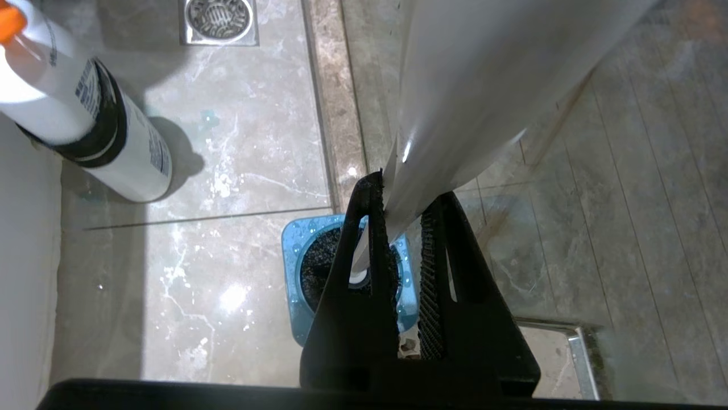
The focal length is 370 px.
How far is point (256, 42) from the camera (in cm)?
51.2
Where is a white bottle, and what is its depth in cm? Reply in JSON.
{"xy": [66, 104], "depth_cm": 23.8}
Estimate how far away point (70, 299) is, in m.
0.393
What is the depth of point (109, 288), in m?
0.403
